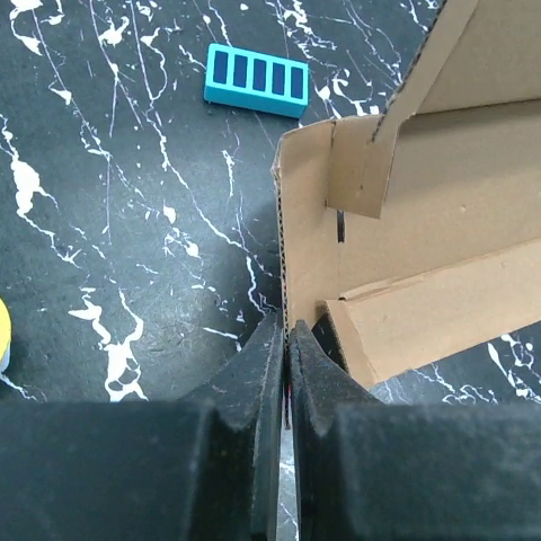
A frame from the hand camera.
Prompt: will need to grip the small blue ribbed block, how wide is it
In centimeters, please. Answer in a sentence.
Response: It's about 3.2 cm across.

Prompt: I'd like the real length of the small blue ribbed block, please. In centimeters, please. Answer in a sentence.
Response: I make the small blue ribbed block about 5.7 cm.

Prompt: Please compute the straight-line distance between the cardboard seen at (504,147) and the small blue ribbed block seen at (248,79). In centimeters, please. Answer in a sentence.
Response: I get 14.0 cm.

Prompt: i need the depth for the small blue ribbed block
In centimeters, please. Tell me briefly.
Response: Depth: 24.4 cm.

